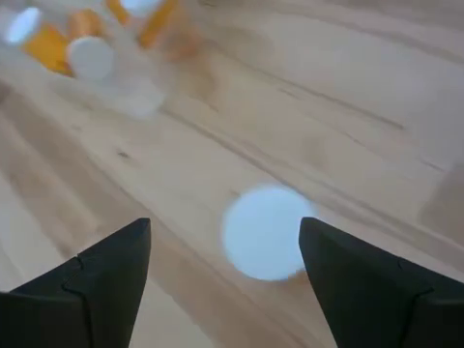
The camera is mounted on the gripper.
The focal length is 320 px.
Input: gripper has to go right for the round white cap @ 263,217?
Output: yes
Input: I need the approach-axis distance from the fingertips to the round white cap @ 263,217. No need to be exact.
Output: Estimated 39 millimetres.
